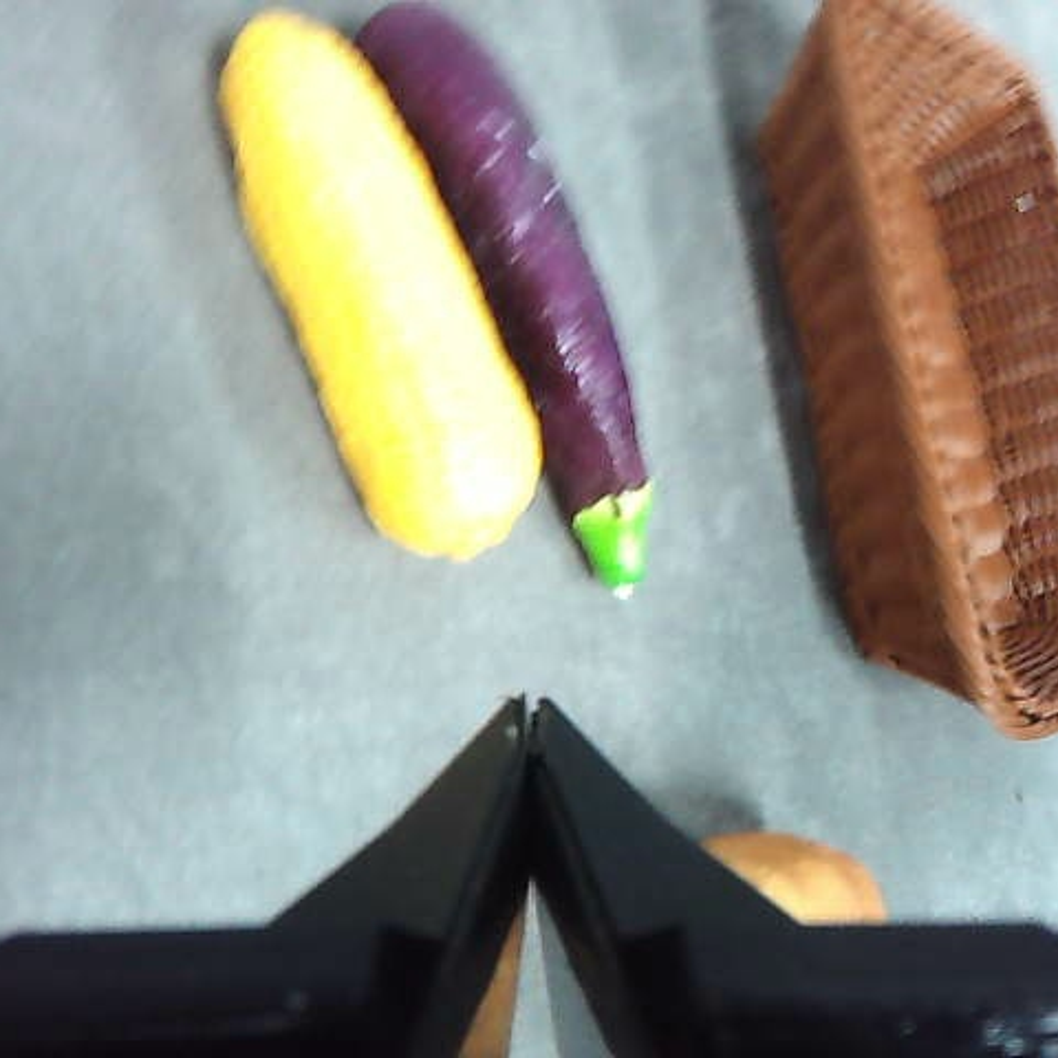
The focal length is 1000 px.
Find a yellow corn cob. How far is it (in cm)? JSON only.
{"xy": [430, 417], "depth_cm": 23.1}
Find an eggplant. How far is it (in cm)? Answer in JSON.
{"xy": [474, 133], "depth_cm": 26.0}
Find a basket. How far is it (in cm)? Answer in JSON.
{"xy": [999, 552], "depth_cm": 47.0}
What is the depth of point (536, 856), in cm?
11.1
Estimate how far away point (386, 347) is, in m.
0.232
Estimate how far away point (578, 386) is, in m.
0.275
